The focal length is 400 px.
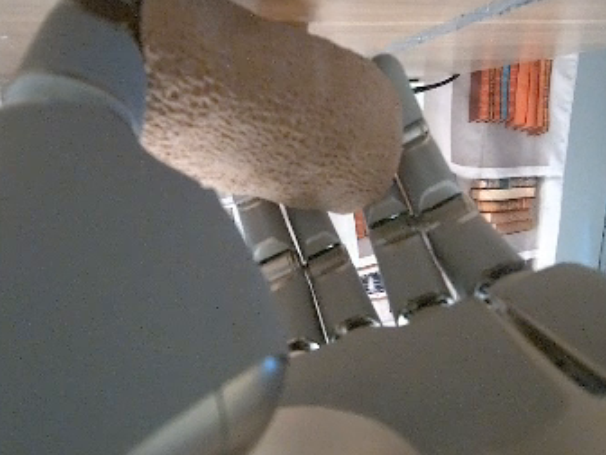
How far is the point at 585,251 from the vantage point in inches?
67.64

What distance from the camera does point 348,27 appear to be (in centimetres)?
22.9

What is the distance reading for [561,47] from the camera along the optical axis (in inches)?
13.66

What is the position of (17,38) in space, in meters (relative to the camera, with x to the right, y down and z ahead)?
(-0.158, -0.095, 0.218)

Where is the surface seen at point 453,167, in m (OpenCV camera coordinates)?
(0.285, -0.106, 0.767)

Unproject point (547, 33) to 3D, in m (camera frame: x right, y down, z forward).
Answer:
(0.167, -0.122, 0.277)

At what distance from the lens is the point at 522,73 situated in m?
0.722

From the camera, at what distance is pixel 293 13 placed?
193 mm

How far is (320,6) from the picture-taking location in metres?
0.180

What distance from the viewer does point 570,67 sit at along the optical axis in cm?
75.0

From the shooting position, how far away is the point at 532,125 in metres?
0.751

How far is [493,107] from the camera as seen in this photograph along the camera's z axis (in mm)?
719
